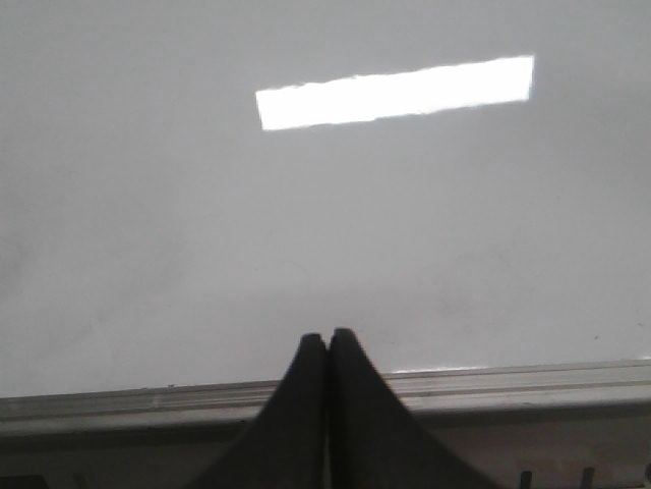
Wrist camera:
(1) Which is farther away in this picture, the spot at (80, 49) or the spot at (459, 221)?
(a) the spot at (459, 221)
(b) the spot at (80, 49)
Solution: (b)
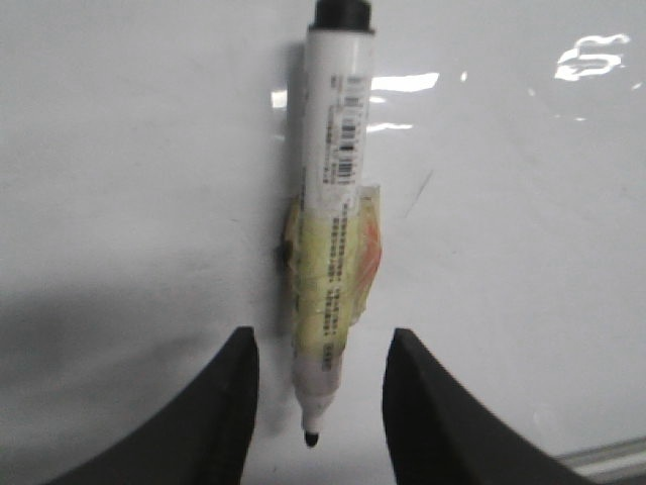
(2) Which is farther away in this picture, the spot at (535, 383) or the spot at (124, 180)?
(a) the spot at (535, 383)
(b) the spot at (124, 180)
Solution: (a)
